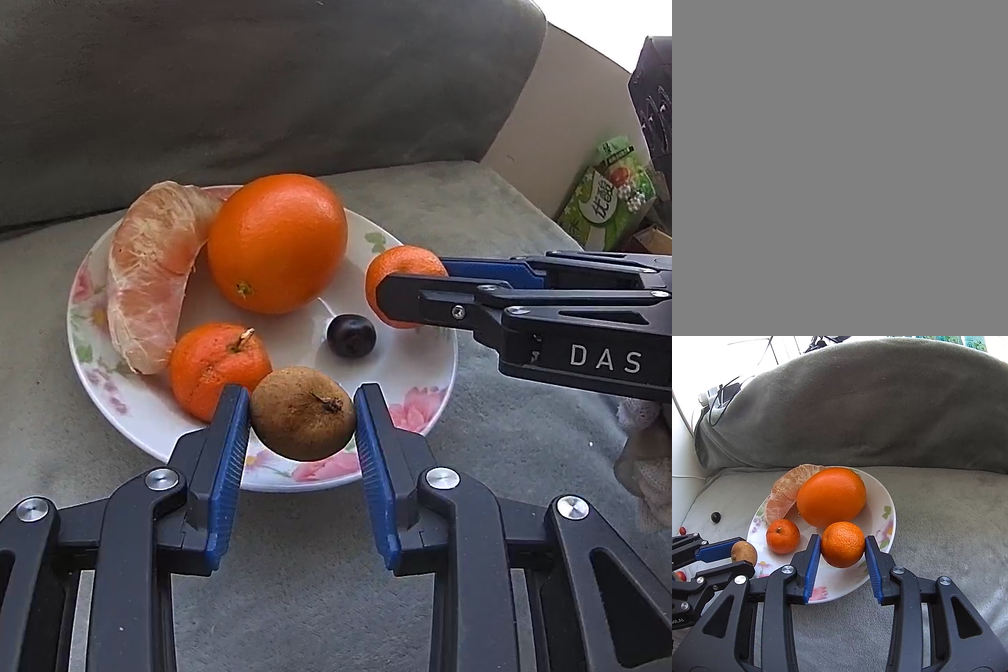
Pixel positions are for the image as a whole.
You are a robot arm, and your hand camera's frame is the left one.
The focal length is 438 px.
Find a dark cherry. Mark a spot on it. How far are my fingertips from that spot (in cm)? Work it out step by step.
Where the fingertips would meet: pixel (301, 398), depth ≈ 13.1 cm
Dark cherry: pixel (351, 335), depth ≈ 20.3 cm
Forward = object depth - fingertip depth = 20.3 - 13.1 = 7.2 cm
Right of the fingertips ≈ 2.4 cm
Down from the fingertips ≈ -1.1 cm
Distance = √(forward² + right² + down²) = √(7.2² + 2.4² + (-1.1)²) = 7.7 cm
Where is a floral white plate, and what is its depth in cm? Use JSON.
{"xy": [83, 323], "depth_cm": 16.5}
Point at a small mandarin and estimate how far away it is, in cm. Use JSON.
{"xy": [221, 370], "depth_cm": 15.7}
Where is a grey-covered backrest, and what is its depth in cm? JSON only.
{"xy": [139, 46], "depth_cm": 19.3}
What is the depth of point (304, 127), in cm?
30.4
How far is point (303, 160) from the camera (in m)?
0.33
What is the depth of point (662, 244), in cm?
57.9
